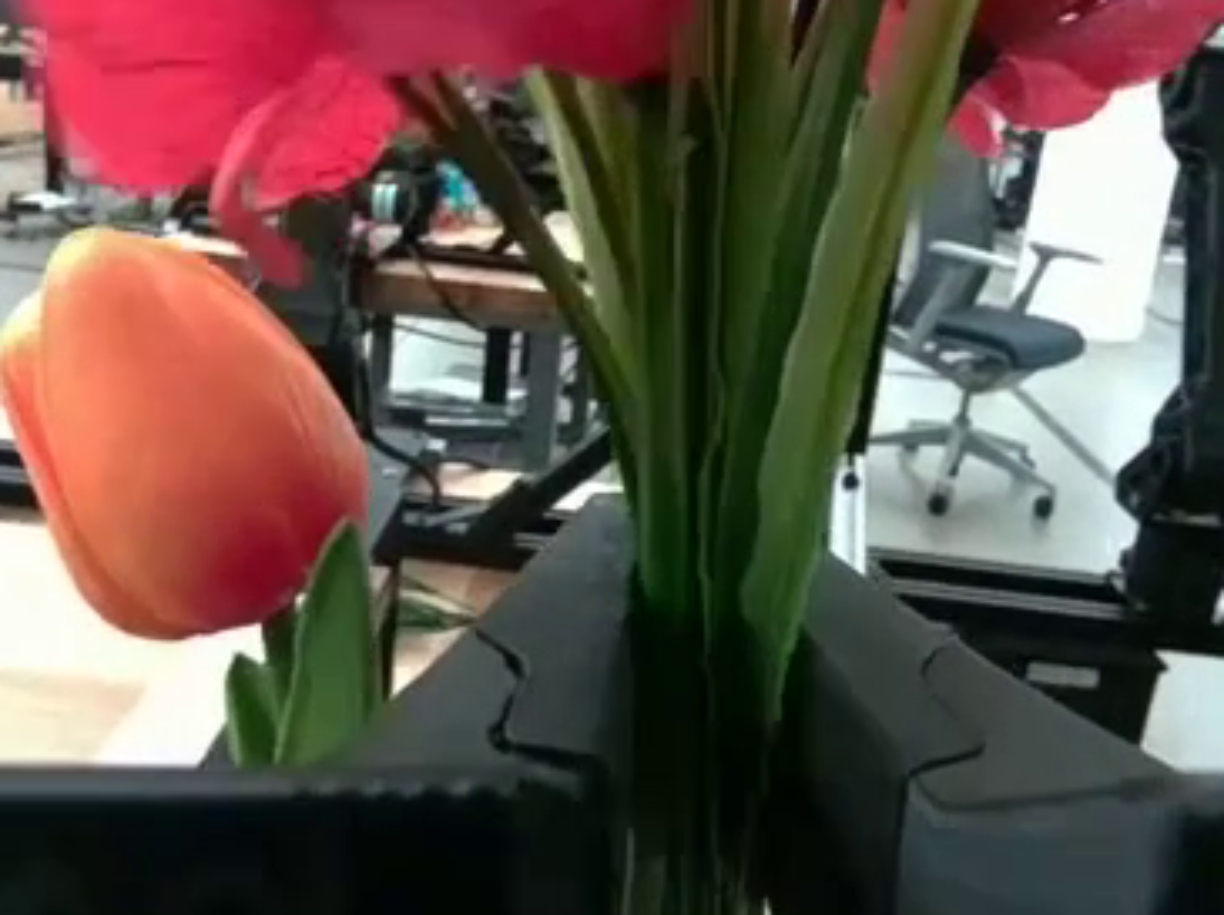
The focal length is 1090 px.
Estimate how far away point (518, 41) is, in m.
0.080
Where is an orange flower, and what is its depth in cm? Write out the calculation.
Location: (192, 454)
Opposite edges: (78, 232), (267, 610)
Apparent span = √((267 − 78)² + (610 − 232)²) = 423 px
True span ≈ 4.0 cm
Distance from the camera = focal length × true span ÷ apparent span = 1090 × 4.0 ÷ 423 = 10.3 cm
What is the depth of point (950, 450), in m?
3.388
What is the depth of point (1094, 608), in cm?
72.3
